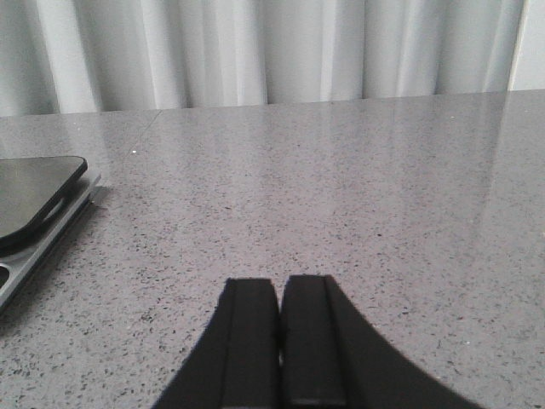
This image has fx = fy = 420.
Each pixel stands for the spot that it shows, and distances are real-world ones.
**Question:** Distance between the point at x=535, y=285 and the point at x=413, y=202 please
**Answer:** 118 mm.

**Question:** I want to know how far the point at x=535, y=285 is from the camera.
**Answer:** 251 mm.

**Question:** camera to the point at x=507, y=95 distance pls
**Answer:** 656 mm.

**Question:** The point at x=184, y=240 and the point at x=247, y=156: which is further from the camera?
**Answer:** The point at x=247, y=156.

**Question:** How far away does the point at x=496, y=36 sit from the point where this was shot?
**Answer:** 668 mm.

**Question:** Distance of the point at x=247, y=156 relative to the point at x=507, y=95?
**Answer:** 451 mm.

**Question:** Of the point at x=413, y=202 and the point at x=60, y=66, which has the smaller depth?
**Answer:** The point at x=413, y=202.

